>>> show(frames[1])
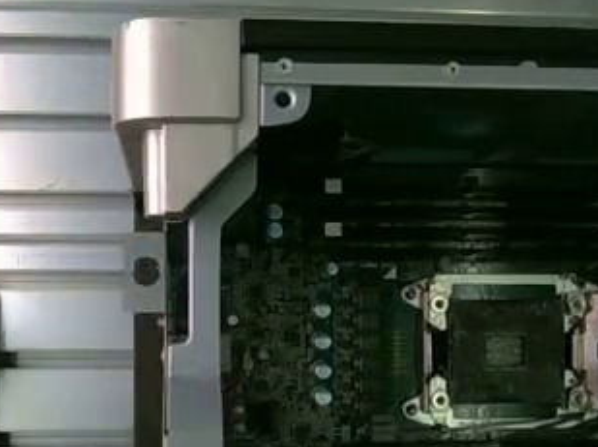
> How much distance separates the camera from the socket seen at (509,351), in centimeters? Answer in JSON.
{"value_cm": 38.5}
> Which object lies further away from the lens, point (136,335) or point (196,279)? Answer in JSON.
{"value": "point (136,335)"}
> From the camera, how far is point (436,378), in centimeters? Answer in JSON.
{"value_cm": 37.8}
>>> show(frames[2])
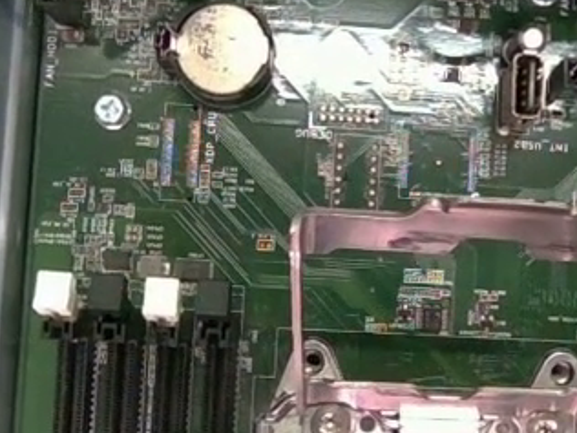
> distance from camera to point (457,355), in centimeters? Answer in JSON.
{"value_cm": 15.7}
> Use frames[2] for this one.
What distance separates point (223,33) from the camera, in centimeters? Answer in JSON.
{"value_cm": 16.3}
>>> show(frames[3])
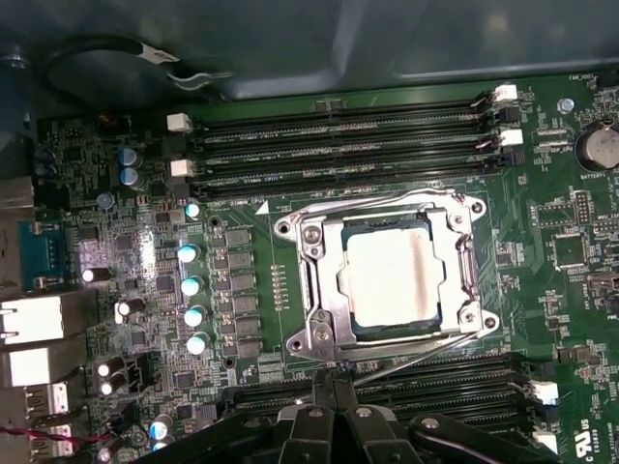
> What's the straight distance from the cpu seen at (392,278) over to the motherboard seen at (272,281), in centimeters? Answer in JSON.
{"value_cm": 5.6}
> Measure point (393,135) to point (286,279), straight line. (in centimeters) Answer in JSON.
{"value_cm": 8.7}
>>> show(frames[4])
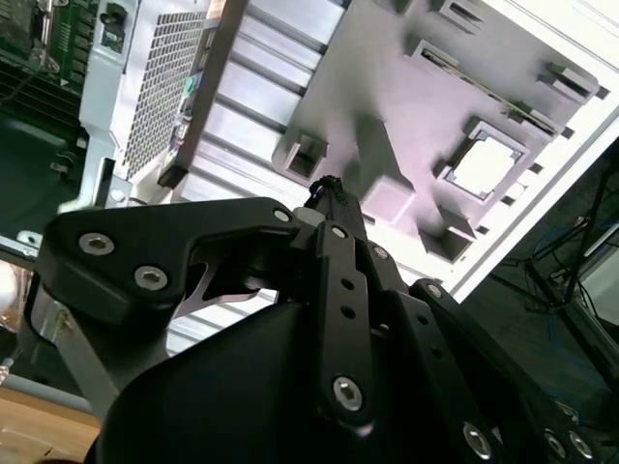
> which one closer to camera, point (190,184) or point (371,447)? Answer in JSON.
{"value": "point (371,447)"}
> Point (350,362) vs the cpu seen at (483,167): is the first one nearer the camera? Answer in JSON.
{"value": true}
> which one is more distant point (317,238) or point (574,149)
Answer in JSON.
{"value": "point (574,149)"}
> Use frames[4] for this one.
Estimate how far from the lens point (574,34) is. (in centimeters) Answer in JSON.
{"value_cm": 30.8}
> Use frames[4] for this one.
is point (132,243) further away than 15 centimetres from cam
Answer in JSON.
{"value": false}
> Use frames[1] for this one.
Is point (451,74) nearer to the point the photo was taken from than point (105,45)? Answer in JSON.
{"value": true}
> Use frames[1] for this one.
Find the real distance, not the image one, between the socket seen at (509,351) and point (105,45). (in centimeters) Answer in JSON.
{"value_cm": 25.3}
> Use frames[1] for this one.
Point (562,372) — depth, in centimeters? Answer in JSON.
{"value_cm": 38.6}
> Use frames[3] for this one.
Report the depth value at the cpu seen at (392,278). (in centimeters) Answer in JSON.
{"value_cm": 17.9}
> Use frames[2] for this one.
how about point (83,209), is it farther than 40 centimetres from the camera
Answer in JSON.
{"value": false}
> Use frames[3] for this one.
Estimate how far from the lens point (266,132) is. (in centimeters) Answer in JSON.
{"value_cm": 18.5}
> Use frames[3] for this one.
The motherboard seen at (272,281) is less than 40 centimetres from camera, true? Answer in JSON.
{"value": true}
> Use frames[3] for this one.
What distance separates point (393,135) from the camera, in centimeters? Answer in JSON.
{"value_cm": 18.6}
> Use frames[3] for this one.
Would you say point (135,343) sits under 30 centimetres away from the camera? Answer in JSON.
{"value": true}
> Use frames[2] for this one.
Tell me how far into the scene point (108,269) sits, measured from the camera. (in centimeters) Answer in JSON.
{"value_cm": 16.5}
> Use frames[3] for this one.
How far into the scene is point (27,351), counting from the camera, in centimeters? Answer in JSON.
{"value_cm": 15.0}
